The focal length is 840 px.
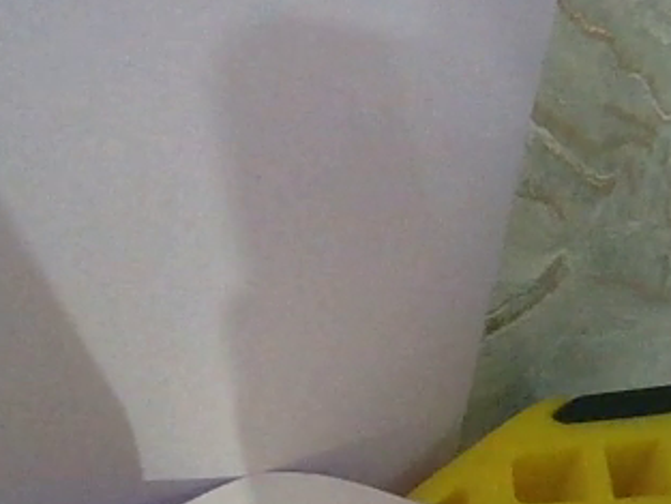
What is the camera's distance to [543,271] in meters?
0.149

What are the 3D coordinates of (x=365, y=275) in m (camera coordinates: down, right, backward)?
(0.003, 0.004, -0.116)

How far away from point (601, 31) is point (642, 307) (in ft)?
0.205

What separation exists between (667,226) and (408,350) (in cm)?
8.3

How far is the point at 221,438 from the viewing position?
0.102 m

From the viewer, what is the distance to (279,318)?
0.106 m

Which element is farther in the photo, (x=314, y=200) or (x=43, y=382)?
(x=314, y=200)

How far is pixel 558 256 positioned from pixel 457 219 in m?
0.032

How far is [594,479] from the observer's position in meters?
0.122

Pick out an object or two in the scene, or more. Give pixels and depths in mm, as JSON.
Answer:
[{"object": "folded lilac paper sheet", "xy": [161, 104], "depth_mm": 88}]

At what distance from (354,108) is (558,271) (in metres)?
0.062

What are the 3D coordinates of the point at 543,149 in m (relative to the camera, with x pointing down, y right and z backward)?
(-0.017, 0.033, -0.141)

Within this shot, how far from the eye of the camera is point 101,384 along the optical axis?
8.8 centimetres

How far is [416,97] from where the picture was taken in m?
0.116

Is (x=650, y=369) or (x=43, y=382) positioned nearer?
(x=43, y=382)

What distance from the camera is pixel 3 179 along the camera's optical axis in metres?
0.076

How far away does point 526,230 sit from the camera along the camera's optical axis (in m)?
0.143
